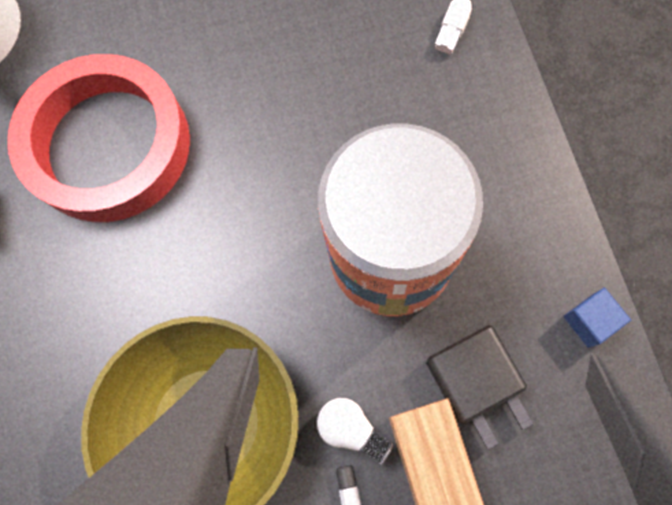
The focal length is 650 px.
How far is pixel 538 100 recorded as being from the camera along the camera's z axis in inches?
16.31

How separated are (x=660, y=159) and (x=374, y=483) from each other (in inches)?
41.39

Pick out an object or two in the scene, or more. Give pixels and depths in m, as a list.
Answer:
- block [440, 474]: 0.327 m
- bulb [351, 429]: 0.347 m
- bowl [167, 377]: 0.374 m
- can [397, 216]: 0.284 m
- plug [479, 381]: 0.353 m

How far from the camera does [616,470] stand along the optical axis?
14.08 inches

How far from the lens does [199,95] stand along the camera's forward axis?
0.426m

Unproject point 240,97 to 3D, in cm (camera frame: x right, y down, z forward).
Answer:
(-6.2, -10.1, 42.4)

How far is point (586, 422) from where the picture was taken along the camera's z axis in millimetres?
364

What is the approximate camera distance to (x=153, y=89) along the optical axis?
1.316 feet

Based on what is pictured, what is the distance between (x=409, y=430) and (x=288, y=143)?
0.630 ft

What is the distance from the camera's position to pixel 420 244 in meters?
0.281

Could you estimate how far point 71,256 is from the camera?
40.2cm

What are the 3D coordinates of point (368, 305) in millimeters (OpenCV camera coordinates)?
(18, 29, 363)

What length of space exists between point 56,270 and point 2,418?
88 millimetres

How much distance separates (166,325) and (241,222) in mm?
84

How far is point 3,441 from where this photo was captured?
377 millimetres
